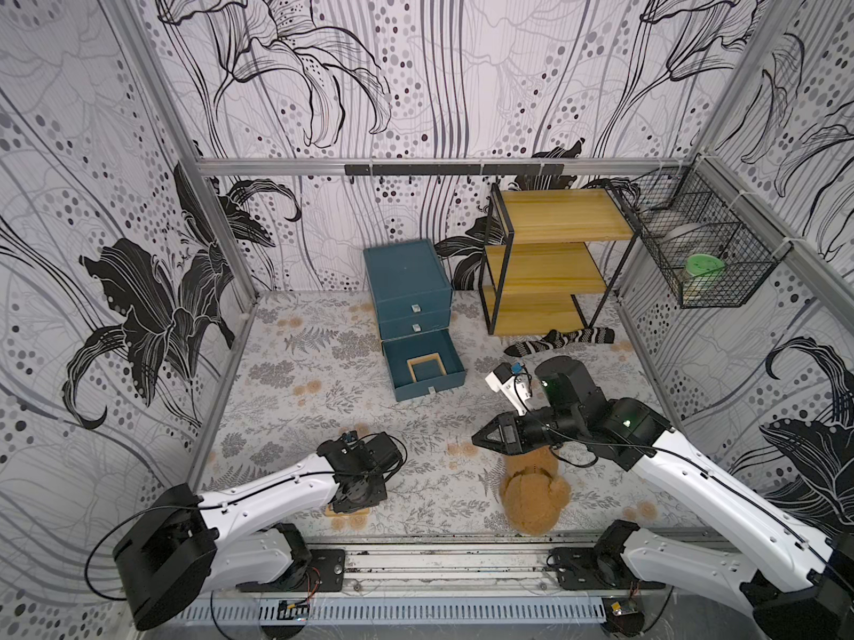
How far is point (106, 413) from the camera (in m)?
0.709
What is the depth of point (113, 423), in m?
0.724
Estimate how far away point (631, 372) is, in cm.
105.0
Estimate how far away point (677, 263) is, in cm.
85.7
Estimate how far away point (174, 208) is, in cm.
88.5
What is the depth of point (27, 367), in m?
0.559
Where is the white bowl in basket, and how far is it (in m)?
(694, 238), 0.805 m
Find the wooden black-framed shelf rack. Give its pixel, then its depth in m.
(537, 251), 1.136 m
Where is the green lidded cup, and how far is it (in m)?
(698, 264), 0.809 m
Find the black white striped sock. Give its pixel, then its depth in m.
(553, 340), 1.094 m
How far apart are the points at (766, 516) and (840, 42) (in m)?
0.763
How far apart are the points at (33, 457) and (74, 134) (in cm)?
50.4
